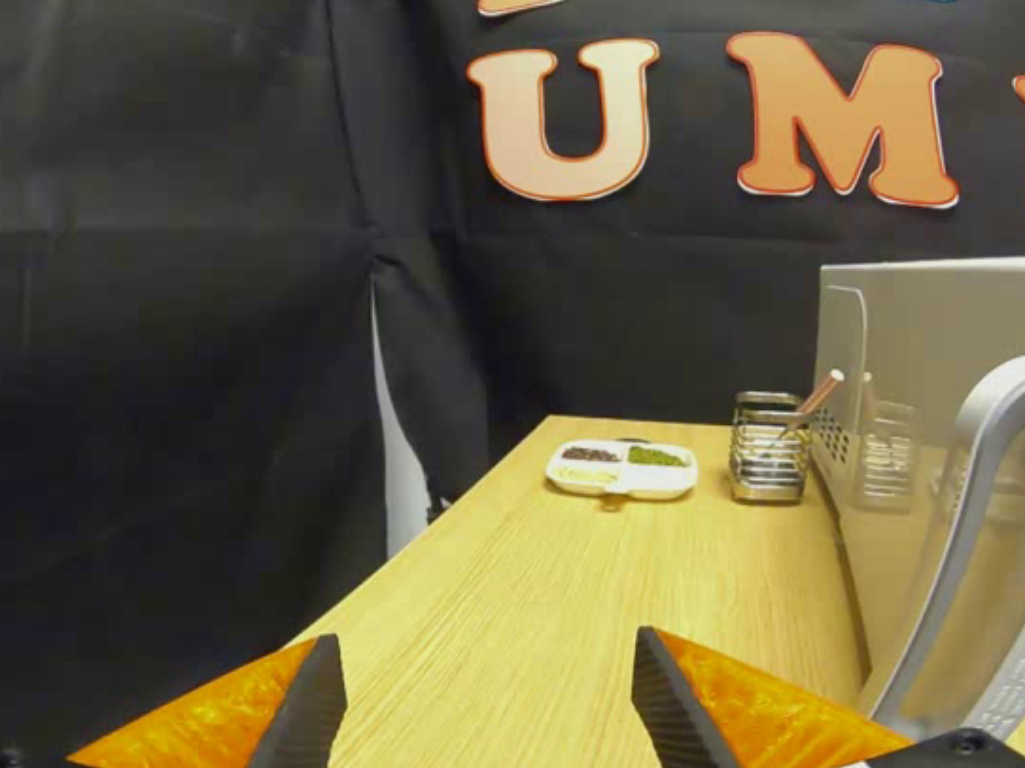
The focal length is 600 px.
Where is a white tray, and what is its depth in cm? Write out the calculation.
Location: (585, 475)
Edge pixels: (547, 465), (696, 473)
Span in pixels = √((696 − 547)² + (473 − 465)²) = 149 px
Physical span ≈ 17.2 cm
Distance from the camera = focal length × physical span / span in pixels = 600 × 17.2 / 149 = 69.3 cm
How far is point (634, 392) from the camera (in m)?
0.985
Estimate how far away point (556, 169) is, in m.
0.924
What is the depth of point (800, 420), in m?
0.539
